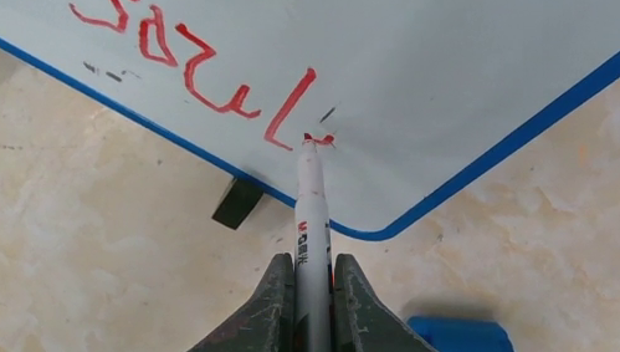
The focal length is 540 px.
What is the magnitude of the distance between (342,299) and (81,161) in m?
0.194

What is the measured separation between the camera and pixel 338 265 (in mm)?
127

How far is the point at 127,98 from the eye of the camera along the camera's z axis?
223 millimetres

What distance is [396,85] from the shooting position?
0.535ft

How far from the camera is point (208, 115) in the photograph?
211mm

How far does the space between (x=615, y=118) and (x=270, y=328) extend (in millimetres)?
248

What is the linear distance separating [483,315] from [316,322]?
20.4 centimetres

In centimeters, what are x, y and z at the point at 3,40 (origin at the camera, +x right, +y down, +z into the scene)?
(-12.3, -5.4, 22.2)

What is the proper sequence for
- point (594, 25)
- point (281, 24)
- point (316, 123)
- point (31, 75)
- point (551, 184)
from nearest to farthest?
point (594, 25) → point (281, 24) → point (316, 123) → point (31, 75) → point (551, 184)

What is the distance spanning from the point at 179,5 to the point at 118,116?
0.337 feet

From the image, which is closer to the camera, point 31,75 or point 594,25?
point 594,25

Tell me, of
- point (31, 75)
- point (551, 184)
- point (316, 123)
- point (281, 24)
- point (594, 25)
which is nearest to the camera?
point (594, 25)

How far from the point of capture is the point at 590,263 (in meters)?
0.280

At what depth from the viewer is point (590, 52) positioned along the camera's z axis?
0.130 metres

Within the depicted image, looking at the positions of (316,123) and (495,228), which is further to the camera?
(495,228)

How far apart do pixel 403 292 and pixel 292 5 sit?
0.173 metres

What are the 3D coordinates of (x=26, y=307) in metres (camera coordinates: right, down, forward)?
(-0.140, 0.065, 0.269)

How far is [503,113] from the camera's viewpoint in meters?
0.156

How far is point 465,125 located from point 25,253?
21.7 cm

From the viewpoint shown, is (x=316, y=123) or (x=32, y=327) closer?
(x=316, y=123)

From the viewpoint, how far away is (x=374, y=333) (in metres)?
0.088

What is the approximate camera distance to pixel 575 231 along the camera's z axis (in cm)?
27.7

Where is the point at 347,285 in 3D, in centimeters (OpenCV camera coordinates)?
(0.8, 2.3, 11.1)
